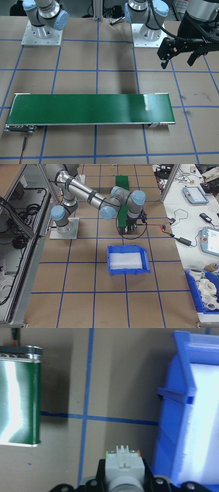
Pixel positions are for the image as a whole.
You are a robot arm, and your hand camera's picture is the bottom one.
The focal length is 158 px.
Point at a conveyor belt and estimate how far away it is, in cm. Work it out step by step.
Position in the image: (19, 401)
Endpoints: (21, 347), (21, 446)
Size in pixels = 446 − 347 = 99 px
Physical size ≈ 17.9 cm
Distance = focal length × physical size ÷ size in pixels = 158 × 17.9 ÷ 99 = 28.6 cm
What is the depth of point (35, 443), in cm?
30.2
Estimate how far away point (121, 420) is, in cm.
36.5
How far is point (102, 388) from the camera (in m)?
0.349
